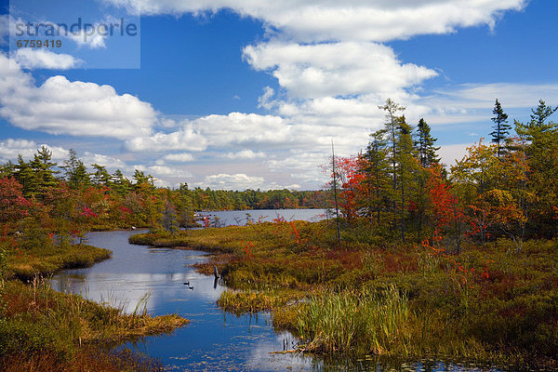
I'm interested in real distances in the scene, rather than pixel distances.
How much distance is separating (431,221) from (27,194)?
52703 millimetres

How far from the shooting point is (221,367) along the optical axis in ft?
36.7

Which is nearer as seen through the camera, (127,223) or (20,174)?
(20,174)

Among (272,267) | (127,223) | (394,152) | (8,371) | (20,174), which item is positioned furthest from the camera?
(127,223)

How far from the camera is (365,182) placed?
3306cm

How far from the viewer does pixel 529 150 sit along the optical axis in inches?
1094

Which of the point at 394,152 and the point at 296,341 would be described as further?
the point at 394,152

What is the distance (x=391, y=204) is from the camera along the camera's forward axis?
3209cm

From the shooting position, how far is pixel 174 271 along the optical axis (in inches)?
1123

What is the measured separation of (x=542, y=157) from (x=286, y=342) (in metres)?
23.5

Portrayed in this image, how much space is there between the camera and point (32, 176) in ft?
184

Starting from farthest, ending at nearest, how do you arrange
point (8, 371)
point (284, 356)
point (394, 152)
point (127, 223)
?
point (127, 223) > point (394, 152) > point (284, 356) > point (8, 371)

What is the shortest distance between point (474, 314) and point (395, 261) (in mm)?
8315

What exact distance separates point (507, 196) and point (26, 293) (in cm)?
2501

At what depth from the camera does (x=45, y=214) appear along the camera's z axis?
118 feet

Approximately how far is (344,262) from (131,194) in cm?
6117

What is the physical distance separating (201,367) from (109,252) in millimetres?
28162

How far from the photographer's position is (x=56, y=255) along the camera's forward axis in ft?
99.4

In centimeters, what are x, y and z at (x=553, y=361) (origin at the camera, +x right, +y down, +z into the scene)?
(717, 457, 998)

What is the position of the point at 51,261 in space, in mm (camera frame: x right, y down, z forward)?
(-16813, 5604, 28312)

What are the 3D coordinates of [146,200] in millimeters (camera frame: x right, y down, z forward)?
(-25395, 2762, 73375)

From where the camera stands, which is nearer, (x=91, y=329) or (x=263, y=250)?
(x=91, y=329)

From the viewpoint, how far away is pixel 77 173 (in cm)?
7581
